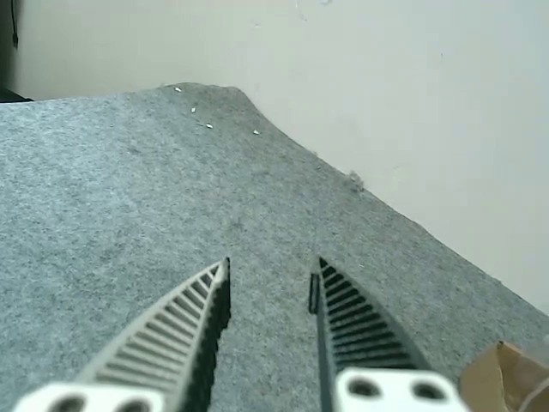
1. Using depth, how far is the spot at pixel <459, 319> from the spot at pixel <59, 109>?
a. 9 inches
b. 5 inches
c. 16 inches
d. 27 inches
c
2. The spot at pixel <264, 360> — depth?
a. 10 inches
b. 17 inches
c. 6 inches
a
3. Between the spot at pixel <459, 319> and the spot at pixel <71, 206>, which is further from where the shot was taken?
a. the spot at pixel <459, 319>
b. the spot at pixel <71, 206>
a
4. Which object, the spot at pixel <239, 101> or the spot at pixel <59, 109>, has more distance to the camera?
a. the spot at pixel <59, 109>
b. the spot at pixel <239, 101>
b
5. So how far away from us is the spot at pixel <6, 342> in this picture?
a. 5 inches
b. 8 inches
b
